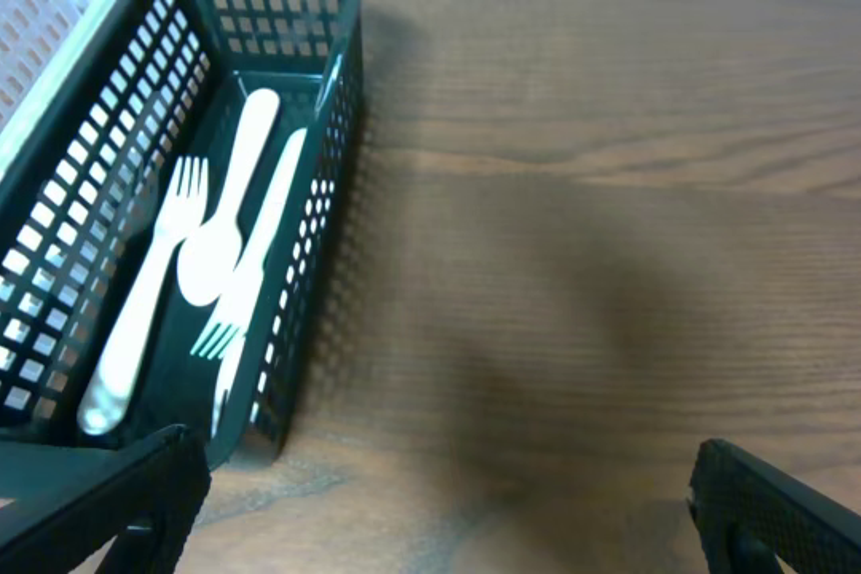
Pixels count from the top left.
Getting the fingertips onto the black basket at (179, 56) requires moving 17 centimetres left, 7 centimetres up and 27 centimetres forward.
The white plastic utensil at (211, 252) lies ahead of the gripper tips, along the gripper axis, by 19 centimetres.
The fork at (182, 212) is located 27 centimetres from the end effector's fingertips.
The horizontal offset in the image from the tool tip to the white plastic utensil at (211, 252) is 13 centimetres left.
